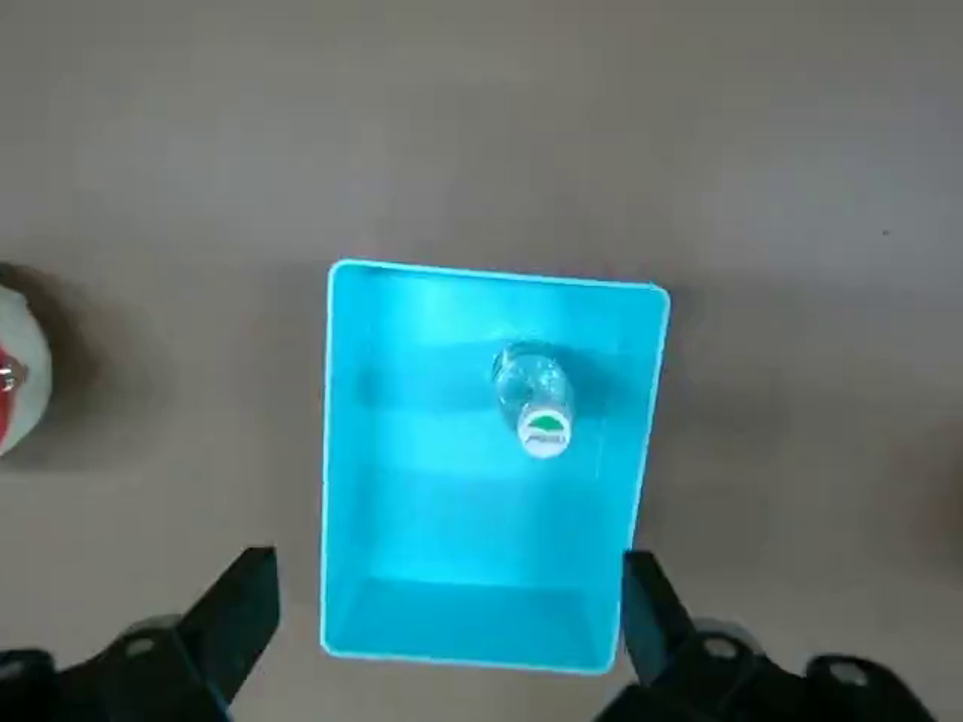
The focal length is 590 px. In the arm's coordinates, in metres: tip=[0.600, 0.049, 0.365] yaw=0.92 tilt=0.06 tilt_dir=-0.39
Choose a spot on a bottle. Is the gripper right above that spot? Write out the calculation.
Bottle: pixel (534, 400)
Going straight down, the gripper lands at: (474, 348)
Offset right in the image ≈ 0.039 m
Offset up in the image ≈ -0.009 m
Image right, in the arm's axes = (cos(yaw), sin(yaw)) = (cos(0.92), sin(0.92)) = (0.606, 0.796)
Image up, in the arm's axes = (-sin(yaw), cos(yaw)) = (-0.796, 0.606)
Move = offset right · image right + offset up · image up = 0.039 · (0.606, 0.796) + (-0.009) · (-0.796, 0.606) = (0.031, 0.026) m
New position = tip + move = (0.600, 0.049) + (0.031, 0.026) = (0.631, 0.075) m
Distance to move = √(0.031² + 0.026²) = 0.040 m
Lined up (within 0.02 m)? 0.040 ≥ 0.02, so no
